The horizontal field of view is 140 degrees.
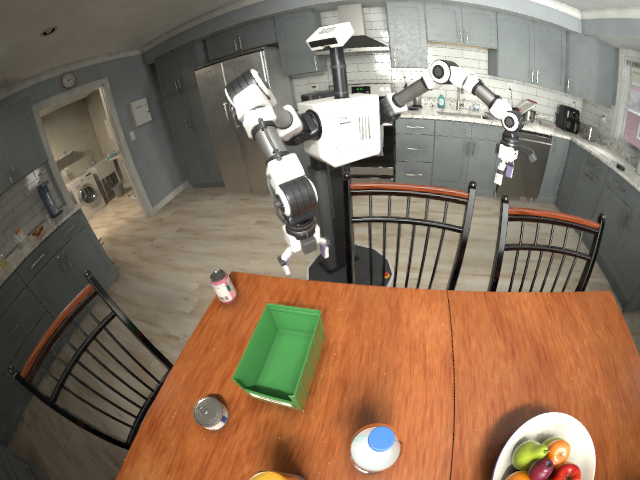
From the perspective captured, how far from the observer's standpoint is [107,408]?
3.624 ft

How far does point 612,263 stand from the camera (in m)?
1.253

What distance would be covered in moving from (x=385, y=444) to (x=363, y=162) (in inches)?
107.07

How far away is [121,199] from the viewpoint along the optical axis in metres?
4.271

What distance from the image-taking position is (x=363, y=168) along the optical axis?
275.0 centimetres

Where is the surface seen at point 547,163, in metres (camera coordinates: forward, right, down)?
(2.089, 2.588, -0.870)

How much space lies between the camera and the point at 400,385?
0.561 m

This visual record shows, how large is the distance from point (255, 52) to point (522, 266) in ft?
10.552

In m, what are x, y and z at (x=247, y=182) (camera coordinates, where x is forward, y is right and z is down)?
(3.190, -0.923, -0.732)

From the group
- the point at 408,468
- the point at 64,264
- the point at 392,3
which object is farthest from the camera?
the point at 392,3

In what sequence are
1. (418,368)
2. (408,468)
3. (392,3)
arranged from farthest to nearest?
(392,3) → (418,368) → (408,468)

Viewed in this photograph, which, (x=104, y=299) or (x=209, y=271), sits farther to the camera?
(x=209, y=271)

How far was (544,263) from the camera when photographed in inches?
66.51

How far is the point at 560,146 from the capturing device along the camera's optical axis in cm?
191.8

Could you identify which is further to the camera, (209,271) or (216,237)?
(216,237)

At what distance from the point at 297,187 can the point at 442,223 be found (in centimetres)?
63.3

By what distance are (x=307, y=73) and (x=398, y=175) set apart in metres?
1.707

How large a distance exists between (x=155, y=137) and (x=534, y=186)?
5.124 meters

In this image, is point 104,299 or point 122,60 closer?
point 104,299

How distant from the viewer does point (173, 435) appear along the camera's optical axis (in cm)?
47.6

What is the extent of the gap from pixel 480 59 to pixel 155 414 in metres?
3.863

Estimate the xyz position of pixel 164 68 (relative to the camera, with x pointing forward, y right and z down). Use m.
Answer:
(2.606, -2.139, -2.360)

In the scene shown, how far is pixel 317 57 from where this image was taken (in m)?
2.400
